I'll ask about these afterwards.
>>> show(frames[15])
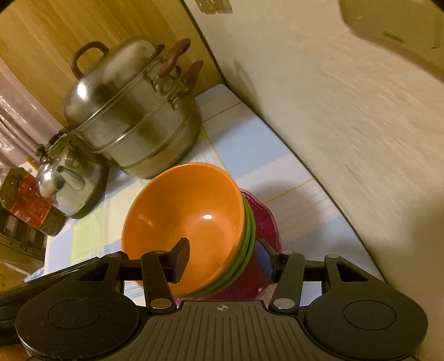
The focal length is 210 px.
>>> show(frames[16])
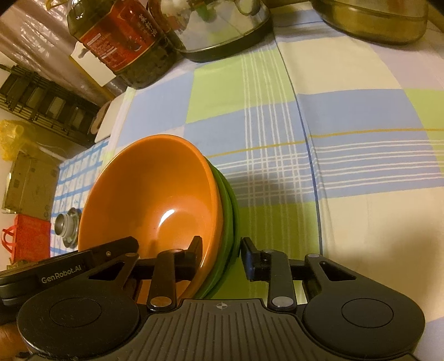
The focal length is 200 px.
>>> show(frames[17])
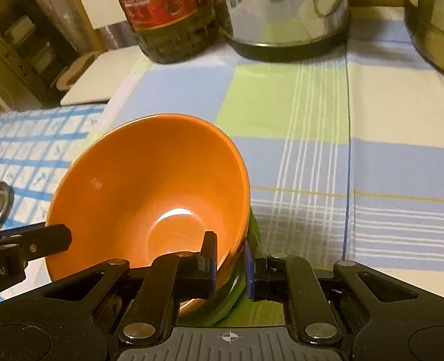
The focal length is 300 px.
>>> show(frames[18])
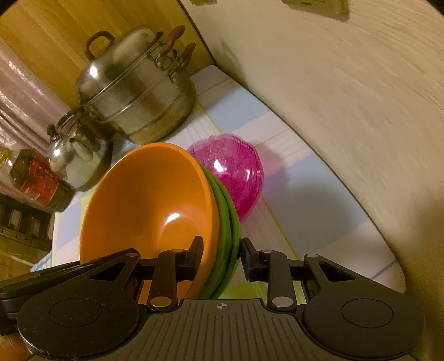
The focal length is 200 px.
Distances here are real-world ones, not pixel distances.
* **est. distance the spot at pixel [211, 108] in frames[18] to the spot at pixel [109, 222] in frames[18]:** 43.2cm.
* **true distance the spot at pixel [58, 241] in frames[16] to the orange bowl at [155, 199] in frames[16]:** 124.6cm.
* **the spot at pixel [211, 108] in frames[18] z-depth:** 52.3cm.
